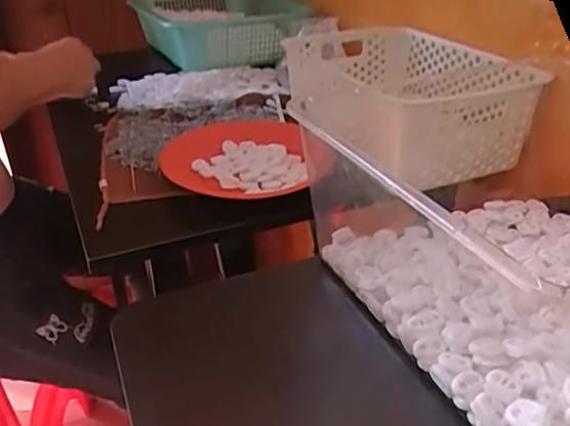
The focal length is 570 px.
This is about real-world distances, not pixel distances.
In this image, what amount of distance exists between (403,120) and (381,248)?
15.3 cm

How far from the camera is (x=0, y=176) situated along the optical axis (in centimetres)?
85.9

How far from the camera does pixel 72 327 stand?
31.86 inches

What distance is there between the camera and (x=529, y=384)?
364 millimetres

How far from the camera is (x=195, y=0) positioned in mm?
1411

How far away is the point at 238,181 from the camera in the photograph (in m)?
0.637

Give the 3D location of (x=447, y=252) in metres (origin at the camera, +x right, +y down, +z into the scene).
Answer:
(0.138, 0.034, 0.487)

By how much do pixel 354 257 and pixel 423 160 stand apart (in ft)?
0.587

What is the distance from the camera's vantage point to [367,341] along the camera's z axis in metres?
0.436

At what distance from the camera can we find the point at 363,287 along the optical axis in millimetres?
460

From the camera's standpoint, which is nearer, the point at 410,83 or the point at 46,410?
the point at 410,83

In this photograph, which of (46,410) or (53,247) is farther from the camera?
(46,410)

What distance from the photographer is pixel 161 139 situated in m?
0.773

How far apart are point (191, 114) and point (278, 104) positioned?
0.137 metres

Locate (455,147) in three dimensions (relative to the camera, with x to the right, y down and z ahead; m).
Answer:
(0.187, -0.071, 0.627)

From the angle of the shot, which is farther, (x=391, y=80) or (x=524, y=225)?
(x=391, y=80)

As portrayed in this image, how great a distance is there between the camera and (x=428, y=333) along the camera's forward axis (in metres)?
0.399

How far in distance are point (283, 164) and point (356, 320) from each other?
27.4 cm

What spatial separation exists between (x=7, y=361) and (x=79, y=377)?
99mm

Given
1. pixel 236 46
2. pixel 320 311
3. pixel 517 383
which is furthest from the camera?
pixel 236 46

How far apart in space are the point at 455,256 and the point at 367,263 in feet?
0.242

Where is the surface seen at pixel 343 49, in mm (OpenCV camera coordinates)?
(93, -257, 901)

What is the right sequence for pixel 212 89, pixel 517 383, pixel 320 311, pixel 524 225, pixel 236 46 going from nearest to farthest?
pixel 517 383 < pixel 320 311 < pixel 524 225 < pixel 212 89 < pixel 236 46
